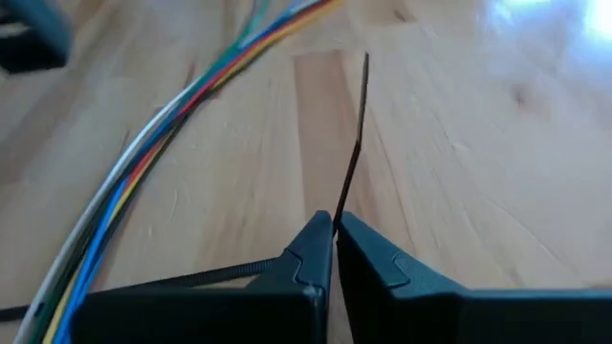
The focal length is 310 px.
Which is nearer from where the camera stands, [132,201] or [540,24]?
[132,201]

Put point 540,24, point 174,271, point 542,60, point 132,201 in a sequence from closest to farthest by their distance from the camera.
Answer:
1. point 174,271
2. point 132,201
3. point 542,60
4. point 540,24

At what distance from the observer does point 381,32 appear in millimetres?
206

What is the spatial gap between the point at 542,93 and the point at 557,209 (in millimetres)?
69

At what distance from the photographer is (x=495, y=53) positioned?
6.98 inches

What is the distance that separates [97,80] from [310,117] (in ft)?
0.539

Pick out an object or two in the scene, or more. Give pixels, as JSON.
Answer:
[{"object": "thin black zip tie", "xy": [352, 162]}]

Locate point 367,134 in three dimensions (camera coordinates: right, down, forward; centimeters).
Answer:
(2.9, -1.9, 15.0)

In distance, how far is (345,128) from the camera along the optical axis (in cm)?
15.5

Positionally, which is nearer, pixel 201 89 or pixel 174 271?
pixel 174 271

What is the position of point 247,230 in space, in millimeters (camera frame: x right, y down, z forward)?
(-24, 23, 126)

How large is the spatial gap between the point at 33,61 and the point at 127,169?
0.195ft

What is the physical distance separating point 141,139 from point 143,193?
1.60 inches

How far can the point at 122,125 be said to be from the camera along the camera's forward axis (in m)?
0.181

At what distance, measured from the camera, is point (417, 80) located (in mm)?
171

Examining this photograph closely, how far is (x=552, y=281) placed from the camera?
99 mm

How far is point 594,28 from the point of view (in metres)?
0.179

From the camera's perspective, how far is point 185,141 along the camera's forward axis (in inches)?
6.48
